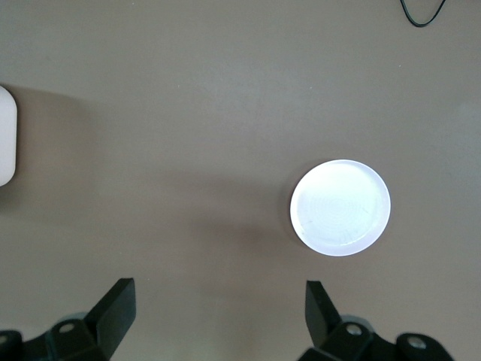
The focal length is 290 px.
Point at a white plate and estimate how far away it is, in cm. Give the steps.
Position in the image: (341, 201)
Opposite edges: (291, 202), (389, 212)
Apparent size = sqrt((389 - 291)^2 + (212 - 202)^2) = 99 px
Real size: about 18.5 cm
Distance from the camera = focal length * real size / apparent size = 290 * 18.5 / 99 = 54.2 cm
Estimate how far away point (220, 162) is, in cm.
55.3
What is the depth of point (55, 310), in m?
0.617
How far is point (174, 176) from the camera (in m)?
0.561
